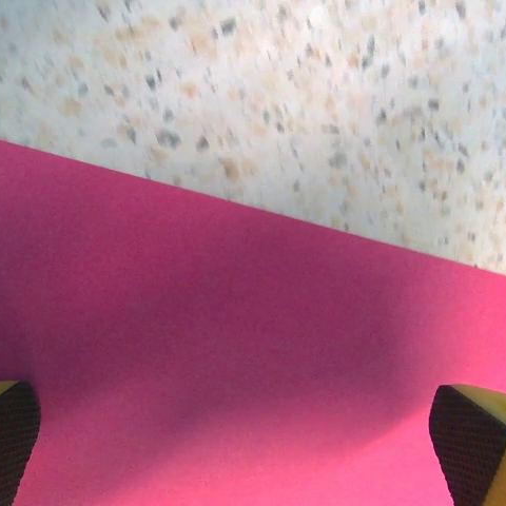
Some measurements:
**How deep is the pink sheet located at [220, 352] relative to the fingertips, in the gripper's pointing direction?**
1.0 centimeters more.

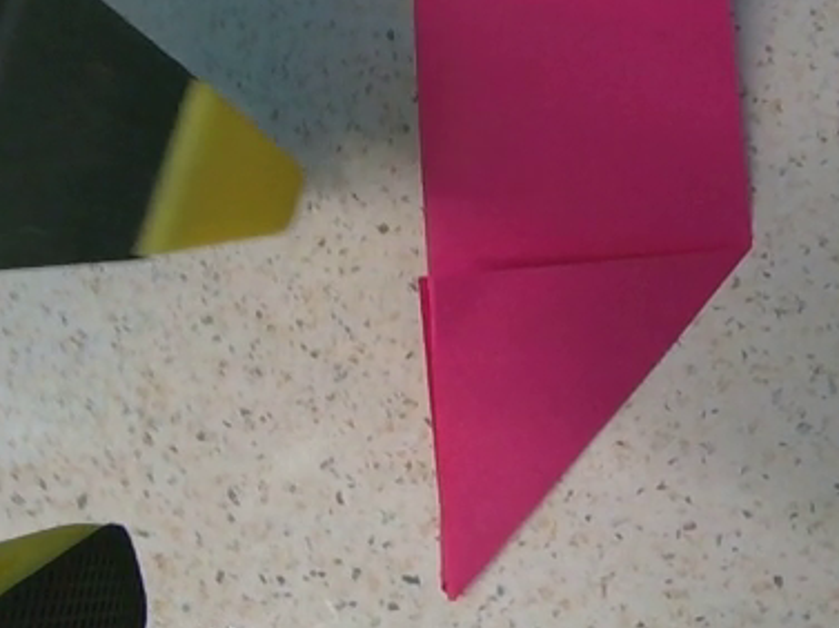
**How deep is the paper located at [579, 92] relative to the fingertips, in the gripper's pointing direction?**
18.8 centimeters more.

